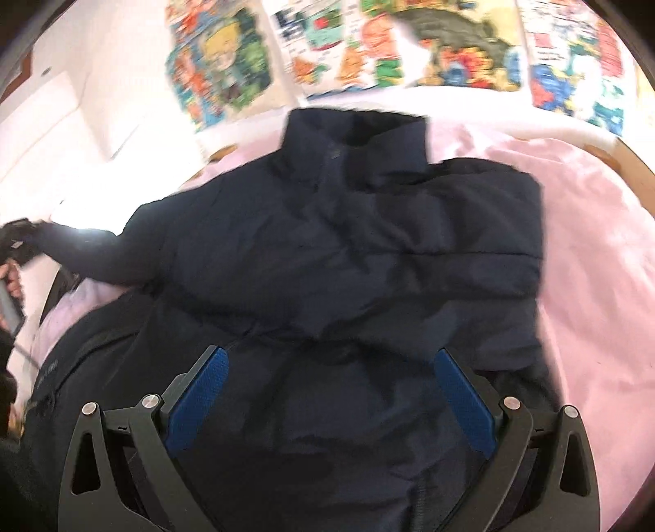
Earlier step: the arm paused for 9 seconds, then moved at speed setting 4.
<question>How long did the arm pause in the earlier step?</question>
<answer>9 seconds</answer>
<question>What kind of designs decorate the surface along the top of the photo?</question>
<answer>Colourful cartoon-like illustrations</answer>
<question>Depth of the dark navy puffer jacket located at x=348, y=246 from the viewer? Use a full sentence.</question>
<answer>The camera sees the dark navy puffer jacket located at x=348, y=246 at a depth of 25.7 cm.</answer>
<question>Give me the depth of the spot at x=205, y=310. Use a full sentence.</question>
<answer>From the viewpoint of this photo, the spot at x=205, y=310 is 23.6 cm away.</answer>
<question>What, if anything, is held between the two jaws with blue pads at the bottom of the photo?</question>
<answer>Nothing is gripped between them</answer>
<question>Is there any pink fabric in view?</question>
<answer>Yes, there is.</answer>
<question>Report the depth value at the spot at x=328, y=386. Use a full sentence.</question>
<answer>In camera coordinates, the spot at x=328, y=386 has a depth of 16.8 cm.</answer>
